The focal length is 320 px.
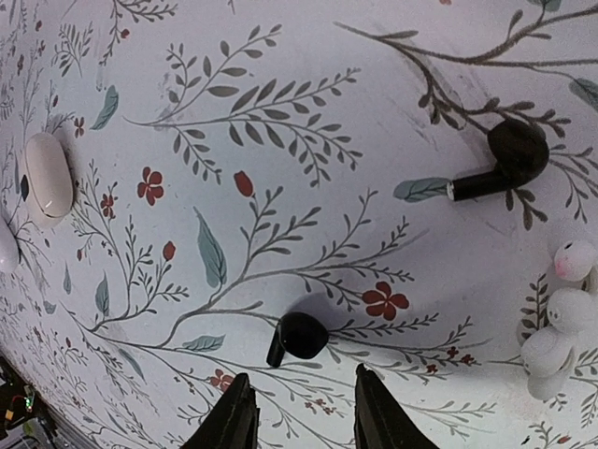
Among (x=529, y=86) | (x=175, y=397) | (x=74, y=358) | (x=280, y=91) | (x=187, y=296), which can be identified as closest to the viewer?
(x=529, y=86)

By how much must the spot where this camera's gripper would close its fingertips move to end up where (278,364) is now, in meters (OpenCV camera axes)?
(-0.010, 0.003, 0.022)

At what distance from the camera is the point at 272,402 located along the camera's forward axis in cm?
12.7

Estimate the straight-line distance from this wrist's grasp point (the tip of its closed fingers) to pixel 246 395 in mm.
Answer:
20

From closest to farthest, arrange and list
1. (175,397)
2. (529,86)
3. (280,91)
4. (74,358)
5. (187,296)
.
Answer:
(529,86) < (280,91) < (187,296) < (175,397) < (74,358)

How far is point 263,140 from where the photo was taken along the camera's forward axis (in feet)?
0.341

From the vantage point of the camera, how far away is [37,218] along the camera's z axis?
13.8 centimetres

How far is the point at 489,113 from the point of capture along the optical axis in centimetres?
7.8

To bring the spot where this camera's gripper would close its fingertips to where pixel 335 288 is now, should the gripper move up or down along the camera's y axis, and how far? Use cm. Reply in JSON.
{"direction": "up", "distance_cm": 3.0}

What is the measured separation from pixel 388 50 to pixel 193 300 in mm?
121

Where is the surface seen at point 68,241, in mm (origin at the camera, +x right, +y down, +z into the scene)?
(-145, 12, 163)

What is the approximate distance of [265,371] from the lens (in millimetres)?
124

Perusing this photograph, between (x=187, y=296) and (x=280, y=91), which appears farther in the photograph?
(x=187, y=296)

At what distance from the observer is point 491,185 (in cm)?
7.8

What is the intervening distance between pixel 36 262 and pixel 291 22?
0.818 feet

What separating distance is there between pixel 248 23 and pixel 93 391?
0.919ft

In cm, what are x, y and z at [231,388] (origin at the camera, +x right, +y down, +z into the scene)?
(-1.9, 4.7, 8.0)

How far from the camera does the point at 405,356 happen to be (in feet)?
0.331

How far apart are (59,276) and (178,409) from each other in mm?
124

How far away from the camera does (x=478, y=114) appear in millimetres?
79

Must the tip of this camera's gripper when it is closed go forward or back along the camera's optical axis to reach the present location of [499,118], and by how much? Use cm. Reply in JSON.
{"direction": "back", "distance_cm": 1.7}

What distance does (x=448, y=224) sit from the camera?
8.8 centimetres

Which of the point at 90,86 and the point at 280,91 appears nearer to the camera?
the point at 280,91

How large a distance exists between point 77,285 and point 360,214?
0.184 meters

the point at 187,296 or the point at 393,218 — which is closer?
the point at 393,218

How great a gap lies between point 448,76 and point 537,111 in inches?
1.16

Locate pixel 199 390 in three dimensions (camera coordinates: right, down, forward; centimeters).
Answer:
(-5.2, 8.7, 14.4)
